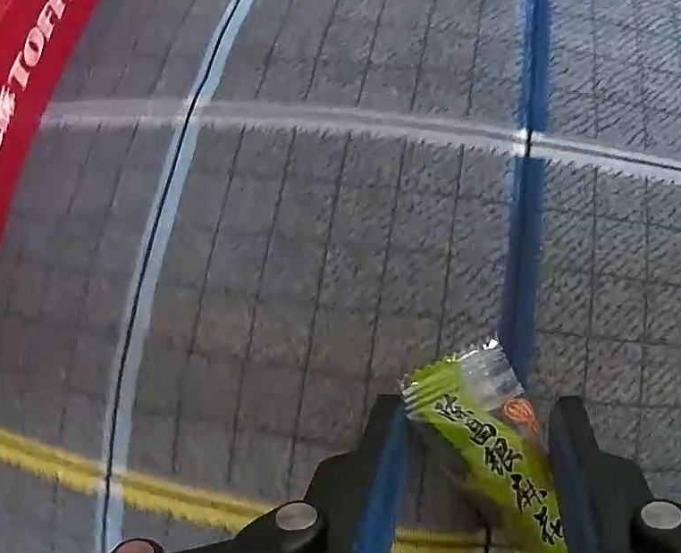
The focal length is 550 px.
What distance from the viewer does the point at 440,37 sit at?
0.162 m

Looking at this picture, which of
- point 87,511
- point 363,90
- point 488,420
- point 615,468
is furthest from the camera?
point 363,90

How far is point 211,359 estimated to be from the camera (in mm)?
142

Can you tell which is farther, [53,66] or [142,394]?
[53,66]

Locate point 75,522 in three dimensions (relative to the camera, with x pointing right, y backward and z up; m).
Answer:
(-0.081, -0.135, -0.068)

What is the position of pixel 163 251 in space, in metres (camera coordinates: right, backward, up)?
(-0.052, -0.153, 0.007)

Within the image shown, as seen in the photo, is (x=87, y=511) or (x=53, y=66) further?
(x=53, y=66)

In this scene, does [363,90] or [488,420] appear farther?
[363,90]

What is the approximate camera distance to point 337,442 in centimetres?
13.2

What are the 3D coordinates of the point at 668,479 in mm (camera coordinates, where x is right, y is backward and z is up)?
(82, -116, -54)

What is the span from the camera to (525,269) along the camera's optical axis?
0.137 meters

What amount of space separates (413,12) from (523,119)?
0.054 meters

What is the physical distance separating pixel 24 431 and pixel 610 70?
21.5 cm

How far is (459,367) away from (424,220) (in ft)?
0.145

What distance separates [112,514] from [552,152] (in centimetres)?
16.1

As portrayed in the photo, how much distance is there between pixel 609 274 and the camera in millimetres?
133

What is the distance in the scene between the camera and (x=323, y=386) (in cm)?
13.6

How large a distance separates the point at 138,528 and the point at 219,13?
0.163 meters

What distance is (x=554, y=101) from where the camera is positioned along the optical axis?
150 millimetres

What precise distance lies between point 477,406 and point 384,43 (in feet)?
0.376

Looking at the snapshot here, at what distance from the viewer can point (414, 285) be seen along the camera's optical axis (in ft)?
0.459

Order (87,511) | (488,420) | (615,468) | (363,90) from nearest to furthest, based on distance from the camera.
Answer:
(615,468), (488,420), (87,511), (363,90)

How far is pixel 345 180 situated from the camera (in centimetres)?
15.1
